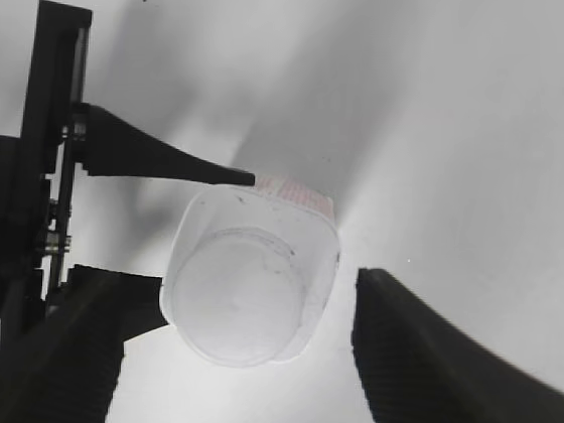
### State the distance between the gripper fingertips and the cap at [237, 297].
27 mm

